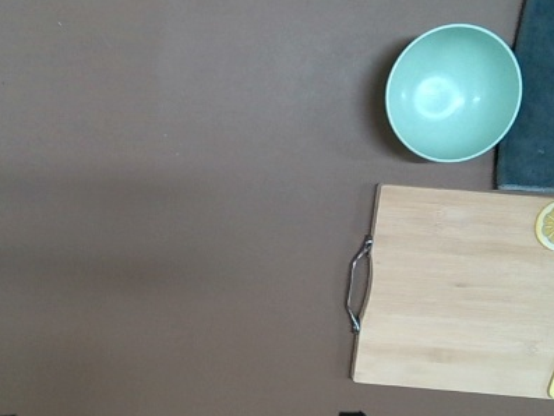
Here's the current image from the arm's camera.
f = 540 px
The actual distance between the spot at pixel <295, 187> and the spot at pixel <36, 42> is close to 321mm.
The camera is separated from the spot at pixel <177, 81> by 578mm.
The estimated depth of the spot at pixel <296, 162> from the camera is 604mm.
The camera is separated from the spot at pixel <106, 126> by 579mm.
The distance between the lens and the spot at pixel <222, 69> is 580mm.
